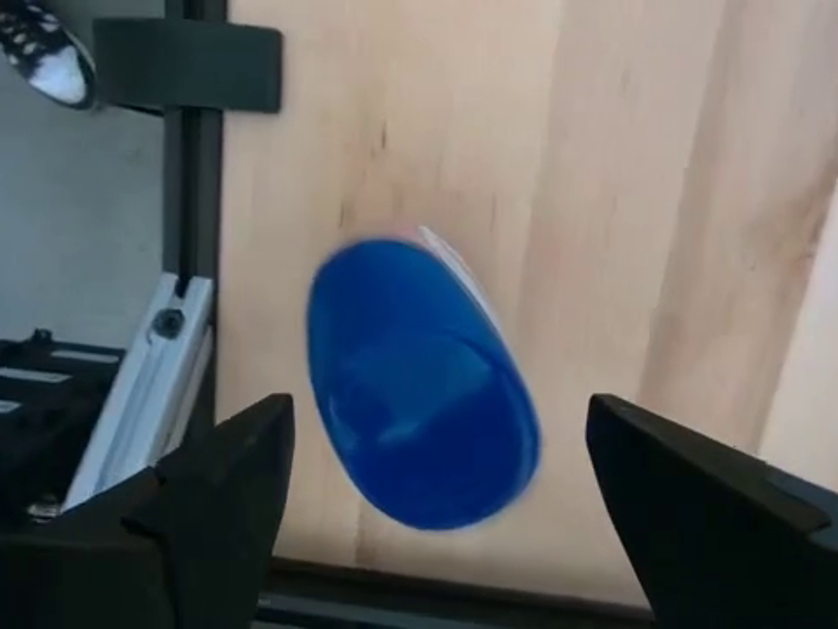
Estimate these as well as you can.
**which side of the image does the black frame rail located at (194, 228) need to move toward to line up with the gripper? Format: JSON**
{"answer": "right"}

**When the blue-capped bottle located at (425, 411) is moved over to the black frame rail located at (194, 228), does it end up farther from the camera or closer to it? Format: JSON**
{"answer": "farther"}

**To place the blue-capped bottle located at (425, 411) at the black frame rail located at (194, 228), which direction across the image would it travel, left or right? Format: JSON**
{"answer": "left"}

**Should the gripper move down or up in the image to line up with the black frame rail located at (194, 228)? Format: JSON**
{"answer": "up"}

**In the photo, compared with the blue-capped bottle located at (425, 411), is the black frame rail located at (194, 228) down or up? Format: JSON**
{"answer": "up"}

